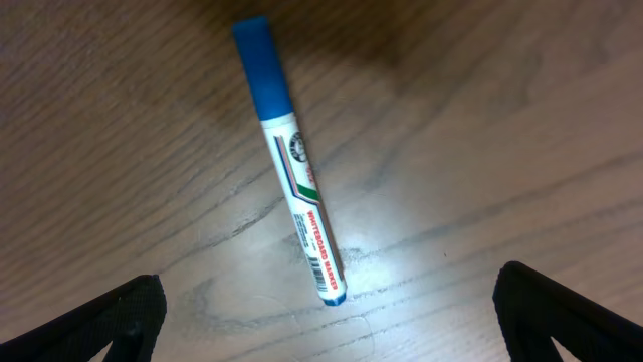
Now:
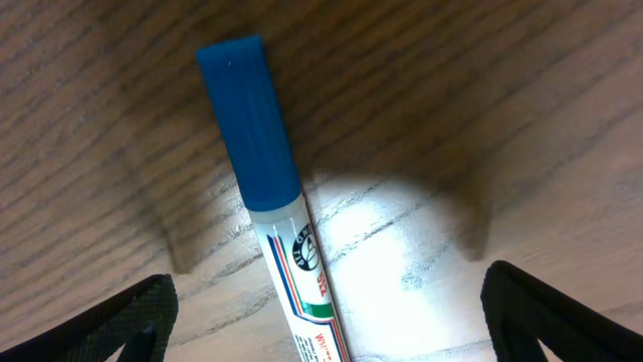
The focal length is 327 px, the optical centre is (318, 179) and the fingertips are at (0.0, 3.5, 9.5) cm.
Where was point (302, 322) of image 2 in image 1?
[298, 201]
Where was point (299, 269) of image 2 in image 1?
[295, 161]
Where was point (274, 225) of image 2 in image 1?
[277, 128]
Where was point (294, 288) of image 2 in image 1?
[292, 175]
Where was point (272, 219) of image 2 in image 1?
[275, 124]
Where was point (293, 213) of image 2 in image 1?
[288, 121]
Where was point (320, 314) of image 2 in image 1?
[310, 196]
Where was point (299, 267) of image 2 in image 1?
[294, 158]
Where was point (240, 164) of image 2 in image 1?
[255, 89]
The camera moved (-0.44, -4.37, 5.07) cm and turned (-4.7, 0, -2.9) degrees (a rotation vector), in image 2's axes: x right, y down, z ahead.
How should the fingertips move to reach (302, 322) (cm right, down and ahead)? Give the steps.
Same point in image 1: (298, 201)
Lens distortion: small
With the camera's turn undone = (298, 201) rotated by (4.7, 0, 2.9) degrees = (298, 173)
Disparity in y = 173 - 322 = -149 px
Pixels from centre = 173 - 179 = -6 px
Depth = (focal length × move down - pixels from centre × move ahead) / disparity = (327 × (-4.37) - (-6) × 5.07) / (-149) = (-1428.99 - (-30.42)) / (-149) = -1398.57 / (-149) = 9.4 cm
Right of the camera = (x - centre x) × depth / focal length = (302 - 318) × 9.4 / 327 = -0.5 cm
Down from the camera = (y - centre y) × depth / focal length = (322 - 179) × 9.4 / 327 = 4.1 cm
From the fingertips = (right, down, depth) - fingertips = (-0.5, 4.1, 9.4) - (0.0, 3.5, 9.5) = (-0.5, 0.6, -0.1) cm
If I closed now, would that point be between the fingertips? yes
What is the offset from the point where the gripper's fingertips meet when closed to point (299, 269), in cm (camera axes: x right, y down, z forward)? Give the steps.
Same point in image 1: (295, 161)
Lens distortion: small
With the camera's turn undone = (295, 161) rotated by (4.7, 0, 2.9) degrees = (296, 133)
Disparity in y = 133 - 269 = -136 px
Pixels from centre = 133 - 179 = -46 px
Depth = (focal length × move down - pixels from centre × move ahead) / disparity = (327 × (-4.37) - (-46) × 5.07) / (-136) = (-1428.99 - (-233.22)) / (-136) = -1195.77 / (-136) = 8.8 cm
Right of the camera = (x - centre x) × depth / focal length = (299 - 318) × 8.8 / 327 = -0.5 cm
Down from the camera = (y - centre y) × depth / focal length = (269 - 179) × 8.8 / 327 = 2.4 cm
From the fingertips = (right, down, depth) - fingertips = (-0.5, 2.4, 8.8) - (0.0, 3.5, 9.5) = (-0.5, -1.1, -0.7) cm
If I closed now, would that point be between the fingertips? maybe
